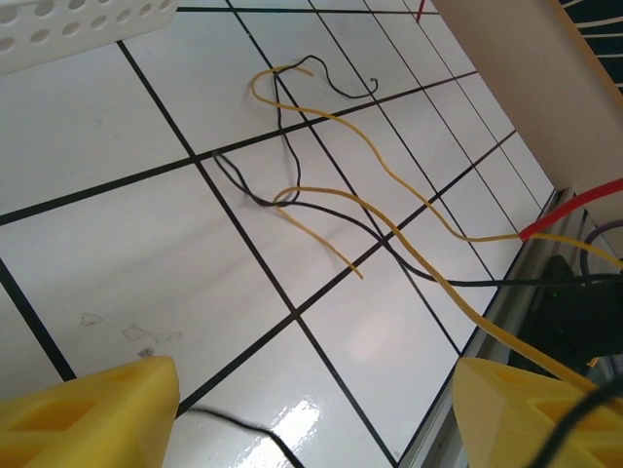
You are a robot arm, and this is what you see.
Q1. In this wrist-cam shot, is the white basket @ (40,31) on the left or the right side of the fingers?
A1. left

Q2. Tell me how much farther the gripper must advance to line up with the white basket. [cm] Just the number.
A2. 11.0

Q3. Tell me the up/down offset of the white basket relative to the end effector's line of sight in the wrist image. [cm] Just the number. Positive means up.
A3. +7.8

